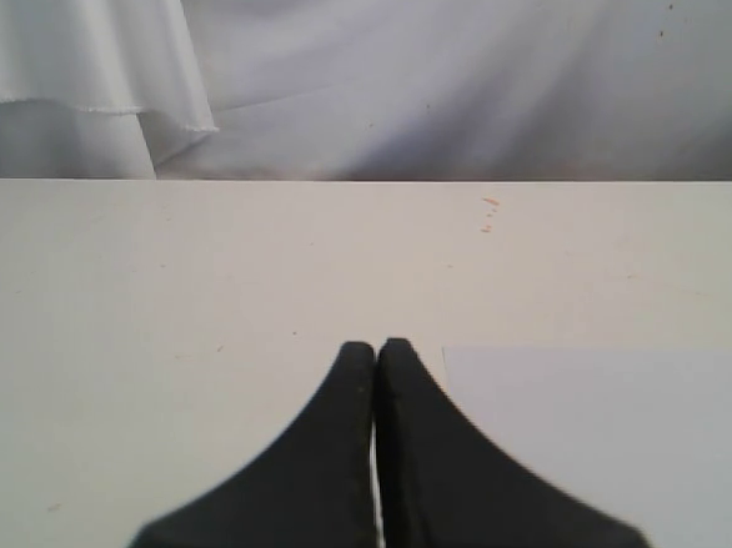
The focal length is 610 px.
Checking: how far is point (x=617, y=237) from my camera right now?
Roughly 58.6 centimetres
Next, the distance between point (x=617, y=237) and point (x=437, y=405).
Roughly 54.8 centimetres
Can you tell how far point (x=381, y=293) is from the camera?
Roughly 50.7 centimetres
Distance of point (x=39, y=226) from the lens?
Roughly 62.7 centimetres
From where this photo was taken, how far away is point (x=312, y=122)?
Roughly 82.1 centimetres
Which has the larger distance to the camera, point (x=437, y=405) or point (x=163, y=340)?
Point (x=163, y=340)
